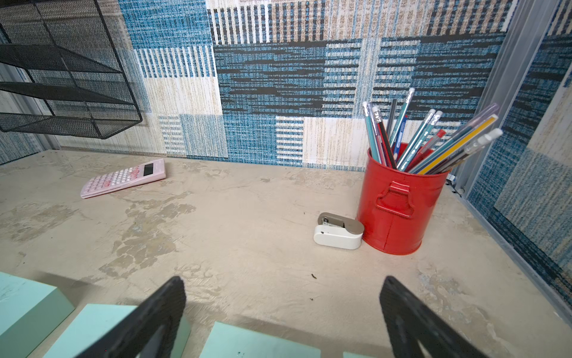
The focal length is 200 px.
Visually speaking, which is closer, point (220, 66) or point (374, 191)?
point (374, 191)

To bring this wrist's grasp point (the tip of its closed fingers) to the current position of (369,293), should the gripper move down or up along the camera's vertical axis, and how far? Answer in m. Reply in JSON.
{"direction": "down", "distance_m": 0.074}

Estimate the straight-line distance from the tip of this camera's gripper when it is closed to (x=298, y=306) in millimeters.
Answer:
151

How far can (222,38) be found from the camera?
0.448 m

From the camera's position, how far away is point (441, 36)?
0.365 m

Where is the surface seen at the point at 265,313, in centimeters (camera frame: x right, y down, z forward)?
(-1.8, 13.6, 21.6)

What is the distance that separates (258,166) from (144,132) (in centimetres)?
37.7

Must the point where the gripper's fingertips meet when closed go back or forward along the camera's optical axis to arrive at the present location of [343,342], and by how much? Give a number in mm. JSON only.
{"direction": "forward", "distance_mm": 98}

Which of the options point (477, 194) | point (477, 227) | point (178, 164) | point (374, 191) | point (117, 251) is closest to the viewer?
point (374, 191)

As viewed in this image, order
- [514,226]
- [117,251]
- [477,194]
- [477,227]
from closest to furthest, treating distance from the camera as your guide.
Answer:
[117,251], [477,227], [514,226], [477,194]

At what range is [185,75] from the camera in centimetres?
50.2

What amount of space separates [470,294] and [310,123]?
1.266ft

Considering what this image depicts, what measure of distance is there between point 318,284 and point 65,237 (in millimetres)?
395

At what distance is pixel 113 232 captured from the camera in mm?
323

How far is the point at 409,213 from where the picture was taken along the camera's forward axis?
24.2 cm

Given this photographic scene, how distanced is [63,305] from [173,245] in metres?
0.117

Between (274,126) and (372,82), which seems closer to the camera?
(372,82)

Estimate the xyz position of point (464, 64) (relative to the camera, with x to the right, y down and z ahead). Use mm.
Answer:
(341, -198, 375)

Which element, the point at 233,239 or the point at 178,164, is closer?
the point at 233,239

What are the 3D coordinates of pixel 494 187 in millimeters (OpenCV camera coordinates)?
(405, 18, 382)

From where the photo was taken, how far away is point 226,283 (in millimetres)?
246

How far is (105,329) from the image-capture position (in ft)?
0.576

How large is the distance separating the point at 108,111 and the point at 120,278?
531 millimetres

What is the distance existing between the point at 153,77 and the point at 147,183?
26.8 cm

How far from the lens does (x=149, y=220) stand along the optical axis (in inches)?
13.60

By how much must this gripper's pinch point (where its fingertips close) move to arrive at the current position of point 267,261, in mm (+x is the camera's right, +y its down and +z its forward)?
(-21, 54, 176)

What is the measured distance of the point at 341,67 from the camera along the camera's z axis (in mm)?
422
